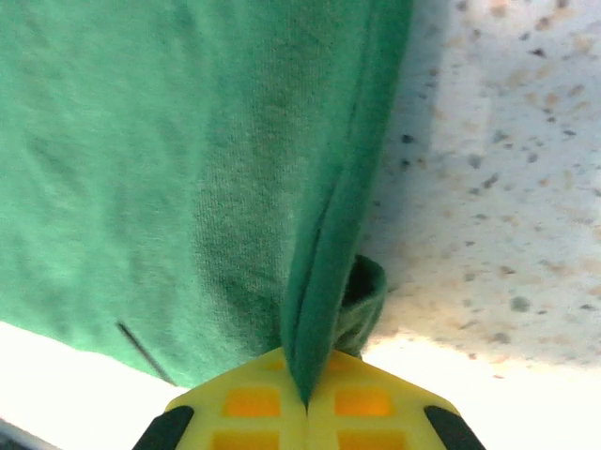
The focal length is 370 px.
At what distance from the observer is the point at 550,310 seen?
0.251 feet

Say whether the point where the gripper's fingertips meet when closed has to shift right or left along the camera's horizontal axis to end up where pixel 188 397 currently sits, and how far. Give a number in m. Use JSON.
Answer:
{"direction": "left", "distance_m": 0.022}

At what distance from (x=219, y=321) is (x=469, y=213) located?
3.05 inches

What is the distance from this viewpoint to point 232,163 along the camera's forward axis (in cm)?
9.7

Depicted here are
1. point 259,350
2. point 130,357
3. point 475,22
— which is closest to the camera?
point 475,22

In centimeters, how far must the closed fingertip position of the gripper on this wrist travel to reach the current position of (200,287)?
4.2

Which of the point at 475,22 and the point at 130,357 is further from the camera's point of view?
the point at 130,357

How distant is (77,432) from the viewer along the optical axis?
0.277 metres

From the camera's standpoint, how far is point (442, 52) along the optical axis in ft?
0.226

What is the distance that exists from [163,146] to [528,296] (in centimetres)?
10.4

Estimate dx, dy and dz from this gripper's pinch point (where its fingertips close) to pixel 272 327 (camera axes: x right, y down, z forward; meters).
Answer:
(-0.010, -0.005, 0.015)

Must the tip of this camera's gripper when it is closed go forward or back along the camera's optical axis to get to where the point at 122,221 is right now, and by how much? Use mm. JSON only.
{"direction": "forward", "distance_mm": 37}

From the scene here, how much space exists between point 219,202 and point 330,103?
4.1 centimetres

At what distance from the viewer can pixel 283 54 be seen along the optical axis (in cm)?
8.3

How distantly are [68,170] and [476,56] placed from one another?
5.48 inches

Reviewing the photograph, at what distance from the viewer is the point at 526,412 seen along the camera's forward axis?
0.088m

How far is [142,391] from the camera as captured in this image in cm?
19.1

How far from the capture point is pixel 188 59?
3.81 inches

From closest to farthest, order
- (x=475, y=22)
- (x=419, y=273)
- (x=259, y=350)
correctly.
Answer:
(x=475, y=22) → (x=419, y=273) → (x=259, y=350)

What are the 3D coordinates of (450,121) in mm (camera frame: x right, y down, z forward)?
(29, -21, 73)

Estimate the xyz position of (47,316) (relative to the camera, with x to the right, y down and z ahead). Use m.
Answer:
(-0.122, 0.042, 0.174)

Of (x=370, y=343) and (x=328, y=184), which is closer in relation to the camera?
(x=328, y=184)

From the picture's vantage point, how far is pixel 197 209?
0.106 metres

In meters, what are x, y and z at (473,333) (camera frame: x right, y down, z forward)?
(0.041, 0.025, 0.087)

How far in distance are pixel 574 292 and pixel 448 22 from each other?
58mm
